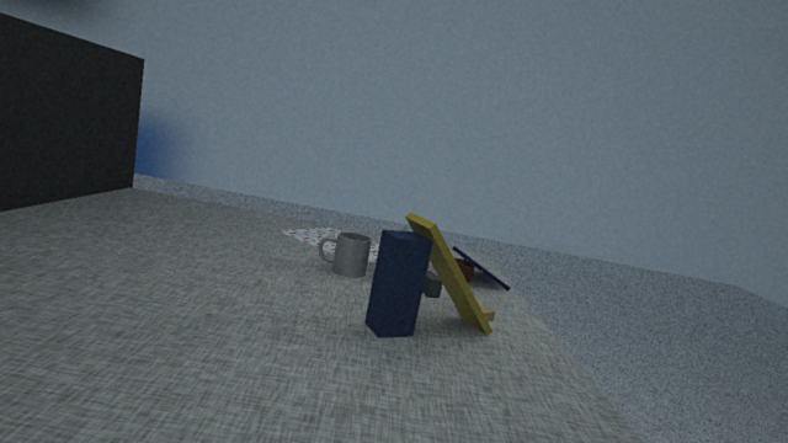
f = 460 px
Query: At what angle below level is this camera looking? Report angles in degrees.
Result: 10°
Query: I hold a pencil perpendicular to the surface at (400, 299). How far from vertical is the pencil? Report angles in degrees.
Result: 90°
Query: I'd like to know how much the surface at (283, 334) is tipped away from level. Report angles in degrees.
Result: 0°
